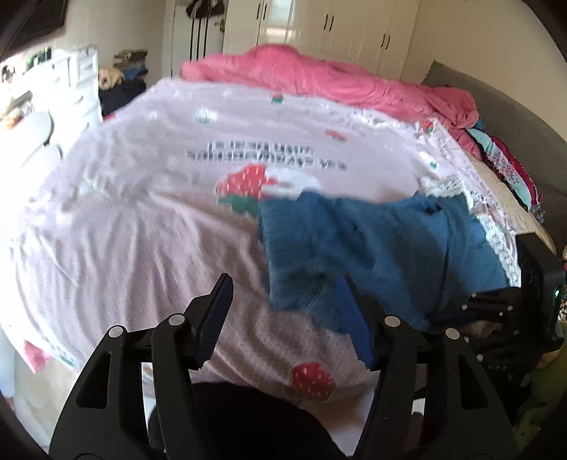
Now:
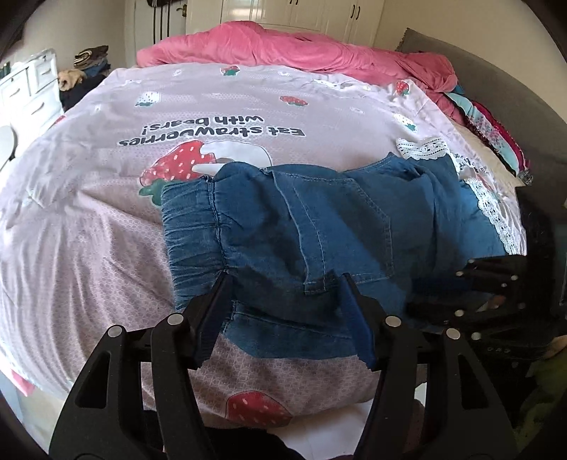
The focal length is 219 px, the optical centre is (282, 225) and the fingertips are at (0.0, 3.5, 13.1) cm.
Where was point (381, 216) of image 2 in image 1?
[408, 243]
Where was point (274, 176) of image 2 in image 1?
[340, 204]
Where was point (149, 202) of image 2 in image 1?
[230, 211]
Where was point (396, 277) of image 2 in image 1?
[416, 295]
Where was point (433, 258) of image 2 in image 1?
[443, 280]
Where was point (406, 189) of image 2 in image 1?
[427, 221]
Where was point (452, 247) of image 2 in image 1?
[458, 272]
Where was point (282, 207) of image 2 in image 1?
[348, 230]
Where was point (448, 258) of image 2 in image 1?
[455, 281]
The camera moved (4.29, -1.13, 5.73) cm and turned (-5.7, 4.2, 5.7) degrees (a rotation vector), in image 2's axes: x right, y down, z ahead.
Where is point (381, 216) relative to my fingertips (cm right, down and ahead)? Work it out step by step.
Same point in image 1: (408, 243)
Lens distortion: too large to triangulate
Depth by eye ~ 17.8 cm
Right of the camera ~ 8.7 cm
Down from the camera ~ -0.8 cm
From the fingertips = (right, down, depth) - fingertips = (8.7, -0.8, 17.8) - (0.0, 3.5, 13.1) = (8.7, -4.3, 4.7) cm
Between the fingers? no
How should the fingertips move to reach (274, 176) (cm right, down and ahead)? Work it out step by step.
Same point in image 1: (340, 204)
Lens distortion: small
Corrected for the turn = (340, 204) rotated by (5.7, -4.2, -5.7) degrees = (320, 177)
Disparity in x = 320 - 274 = 46 px
Pixels from centre = 320 - 282 = 38 px
Depth = (focal length * move right - pixels from centre * move ahead) / disparity = (219 * 4.29 - 38 * 5.73) / 46 = (939.51 - 217.74) / 46 = 721.77 / 46 = 15.7 cm
Right of the camera = (x - centre x) * depth / focal length = (274 - 282) * 15.7 / 219 = -0.6 cm
Down from the camera = (y - centre y) * depth / focal length = (176 - 225) * 15.7 / 219 = -3.5 cm
From the fingertips = (right, down, depth) - fingertips = (-0.6, -3.5, 15.7) - (0.0, 3.5, 13.1) = (-0.6, -7.0, 2.6) cm
Between the fingers? no
